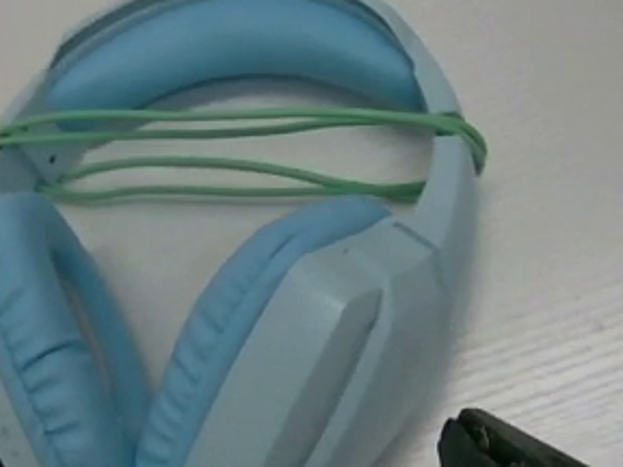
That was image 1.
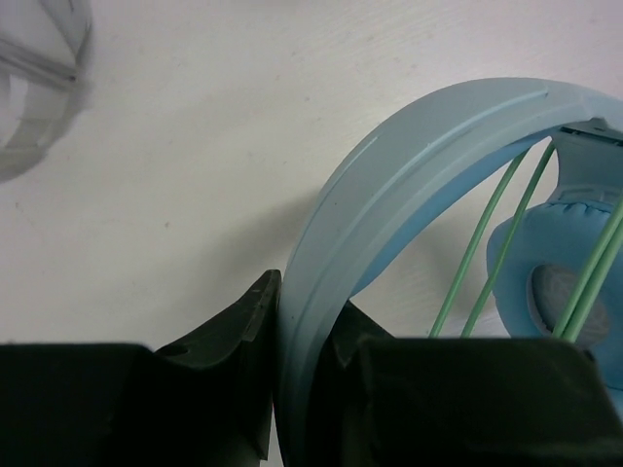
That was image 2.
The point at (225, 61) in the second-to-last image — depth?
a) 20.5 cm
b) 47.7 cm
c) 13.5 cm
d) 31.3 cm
d
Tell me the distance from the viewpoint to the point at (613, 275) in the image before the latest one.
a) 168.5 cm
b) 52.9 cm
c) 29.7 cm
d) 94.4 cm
c
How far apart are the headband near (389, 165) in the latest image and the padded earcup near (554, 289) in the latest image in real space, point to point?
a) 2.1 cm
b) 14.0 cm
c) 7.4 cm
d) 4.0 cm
b
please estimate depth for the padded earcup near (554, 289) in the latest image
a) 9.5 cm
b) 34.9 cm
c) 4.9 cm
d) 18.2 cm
d
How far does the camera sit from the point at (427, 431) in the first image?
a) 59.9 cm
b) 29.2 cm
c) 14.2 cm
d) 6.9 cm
b
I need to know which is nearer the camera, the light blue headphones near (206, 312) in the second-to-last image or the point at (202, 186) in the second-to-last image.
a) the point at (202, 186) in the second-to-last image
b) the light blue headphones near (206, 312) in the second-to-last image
b
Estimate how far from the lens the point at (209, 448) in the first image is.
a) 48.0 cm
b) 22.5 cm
b
